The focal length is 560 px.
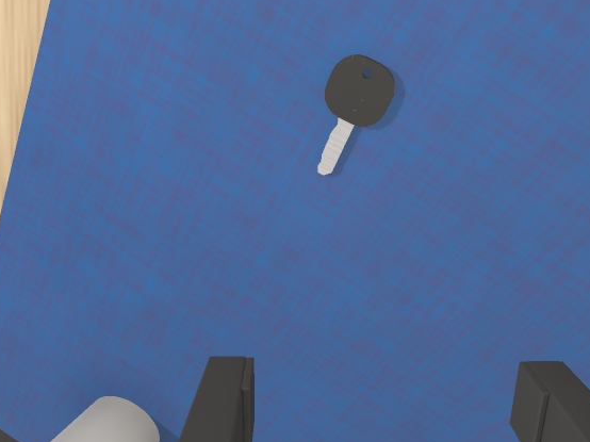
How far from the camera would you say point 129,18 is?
9.84 inches

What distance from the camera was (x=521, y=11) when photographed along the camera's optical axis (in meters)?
0.202

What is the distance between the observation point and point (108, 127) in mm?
280

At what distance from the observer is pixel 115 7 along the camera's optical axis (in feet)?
0.819

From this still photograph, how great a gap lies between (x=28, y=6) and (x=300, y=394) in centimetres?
24.7

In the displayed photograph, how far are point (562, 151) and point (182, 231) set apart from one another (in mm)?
184

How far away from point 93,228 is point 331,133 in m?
0.154

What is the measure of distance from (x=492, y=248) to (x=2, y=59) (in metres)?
0.256

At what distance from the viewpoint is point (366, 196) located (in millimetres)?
253

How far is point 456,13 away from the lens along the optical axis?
20.9cm

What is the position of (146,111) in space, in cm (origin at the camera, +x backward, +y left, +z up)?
(-26.9, 7.2, 5.3)

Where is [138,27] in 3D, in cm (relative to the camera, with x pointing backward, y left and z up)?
(-25.0, 7.0, 8.7)

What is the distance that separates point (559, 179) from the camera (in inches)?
8.80

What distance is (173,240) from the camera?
0.299 meters

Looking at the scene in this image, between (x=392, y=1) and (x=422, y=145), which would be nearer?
(x=392, y=1)
